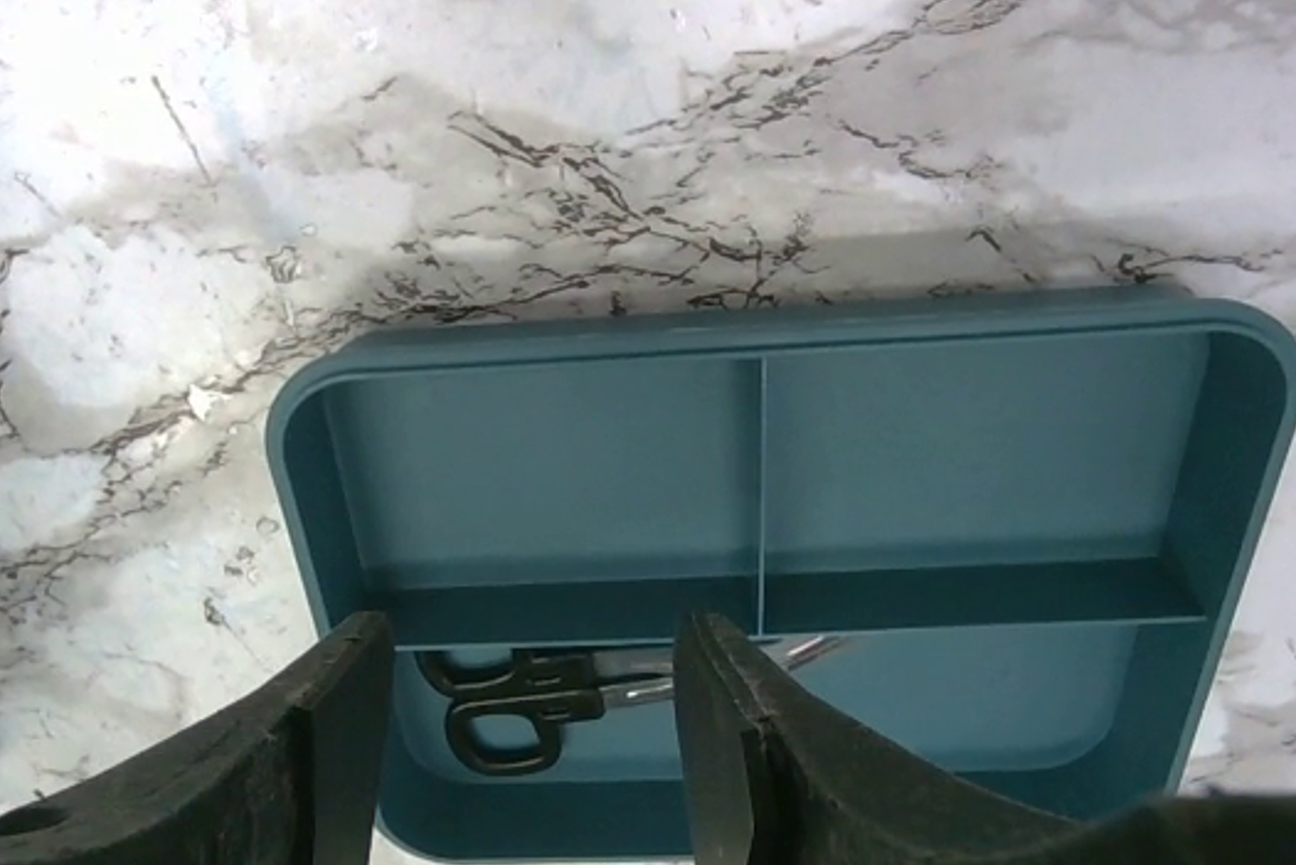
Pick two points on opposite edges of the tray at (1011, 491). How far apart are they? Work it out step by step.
Actual span ≈ 21.4 cm
Opposite edges: (313, 607), (1250, 551)
Apparent span = √((1250 − 313)² + (607 − 551)²) = 939 px
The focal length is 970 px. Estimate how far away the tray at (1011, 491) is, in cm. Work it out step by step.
Depth = focal length × actual span ÷ apparent span = 970 × 21.4 ÷ 939 = 22.1 cm
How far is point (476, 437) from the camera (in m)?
0.238
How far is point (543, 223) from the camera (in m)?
0.211
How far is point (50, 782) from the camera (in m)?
0.311
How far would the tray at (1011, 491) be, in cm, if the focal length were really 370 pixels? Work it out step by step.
Depth = focal length × actual span ÷ apparent span = 370 × 21.4 ÷ 939 = 8.4 cm
